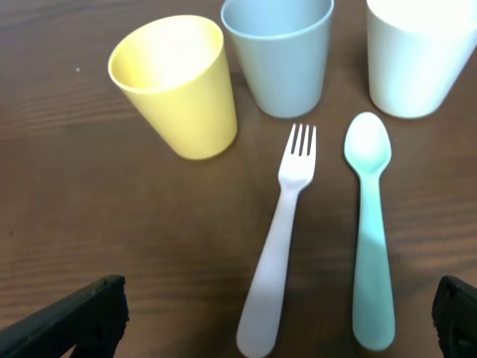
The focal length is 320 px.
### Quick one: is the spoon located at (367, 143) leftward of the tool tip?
nope

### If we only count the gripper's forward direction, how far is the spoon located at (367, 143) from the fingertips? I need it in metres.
I'd say 0.158 metres.

